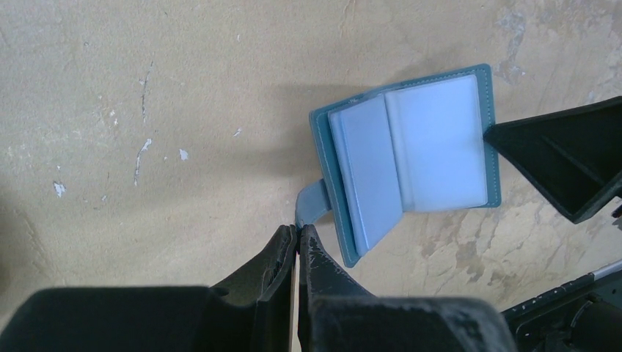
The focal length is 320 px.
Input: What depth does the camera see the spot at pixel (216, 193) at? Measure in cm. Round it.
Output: 21 centimeters
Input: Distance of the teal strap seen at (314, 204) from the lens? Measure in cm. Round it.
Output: 18 centimeters
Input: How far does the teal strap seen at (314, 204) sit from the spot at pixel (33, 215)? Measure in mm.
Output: 163 millimeters
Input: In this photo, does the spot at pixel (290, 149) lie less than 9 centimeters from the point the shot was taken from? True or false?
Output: False
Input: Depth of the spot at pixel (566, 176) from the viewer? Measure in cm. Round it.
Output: 17 centimeters
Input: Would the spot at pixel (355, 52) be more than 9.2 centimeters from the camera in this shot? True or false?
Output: True
